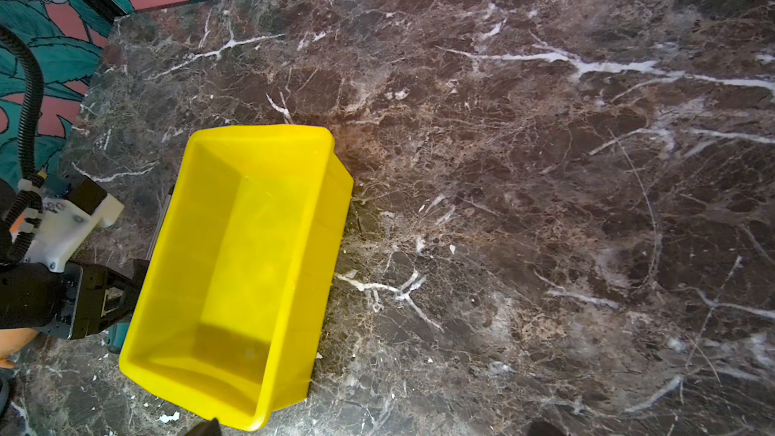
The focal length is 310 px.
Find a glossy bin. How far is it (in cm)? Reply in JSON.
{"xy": [219, 350], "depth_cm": 33.3}
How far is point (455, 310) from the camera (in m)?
0.265
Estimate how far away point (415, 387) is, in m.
0.262
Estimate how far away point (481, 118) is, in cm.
29.4
